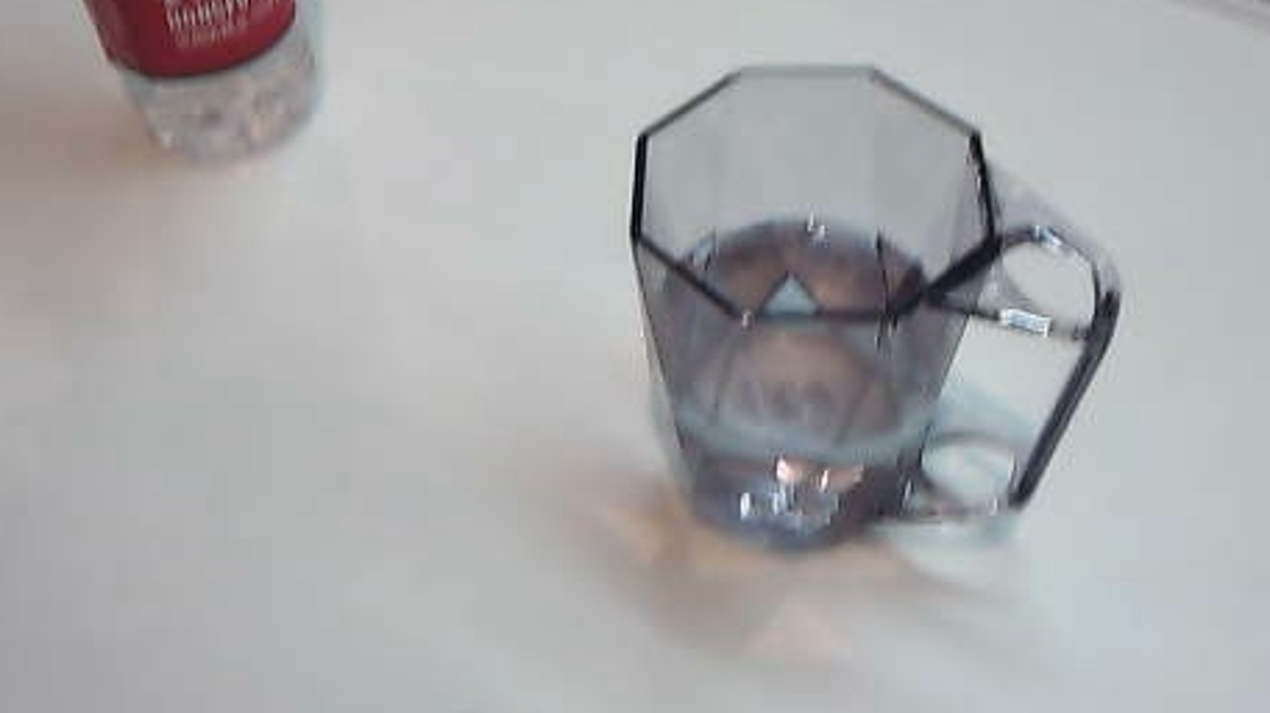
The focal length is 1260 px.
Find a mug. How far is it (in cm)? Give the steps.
Pixel: (825, 224)
Endpoints: (847, 69), (912, 521)
Span in the image = √((912 − 847)² + (521 − 69)²) = 457 px
True span ≈ 11.7 cm
Depth = focal length × true span / span in the image = 1260 × 11.7 / 457 = 32.3 cm
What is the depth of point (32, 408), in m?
0.376
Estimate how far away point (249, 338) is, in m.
0.389
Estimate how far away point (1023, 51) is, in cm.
46.1
